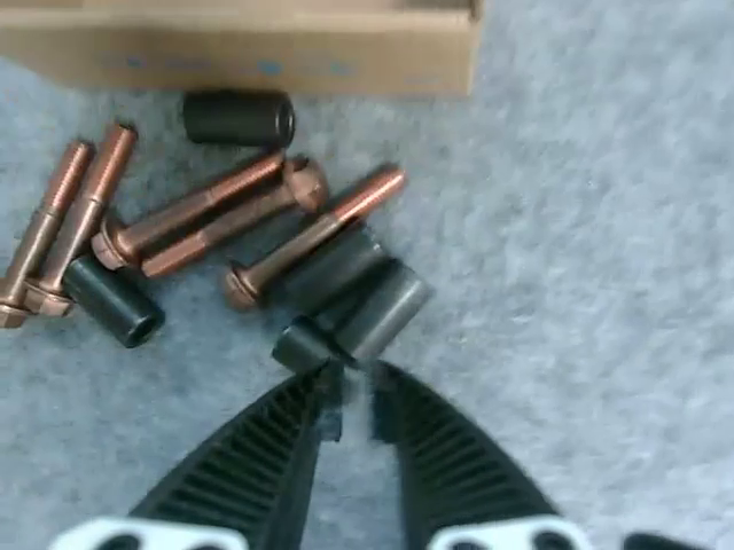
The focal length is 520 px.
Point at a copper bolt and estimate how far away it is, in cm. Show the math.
Pixel: (246, 283)
Edges: (227, 297), (389, 166)
Span in pixels = √((389 - 227)² + (297 - 166)²) = 208 px
Actual span ≈ 7.3 cm
Depth = focal length · actual span / span in pixels = 520 · 7.3 / 208 = 18.2 cm
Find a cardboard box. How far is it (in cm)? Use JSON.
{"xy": [310, 46], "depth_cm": 14.2}
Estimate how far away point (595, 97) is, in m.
0.172
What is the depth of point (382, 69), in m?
0.155
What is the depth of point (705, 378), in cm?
16.7
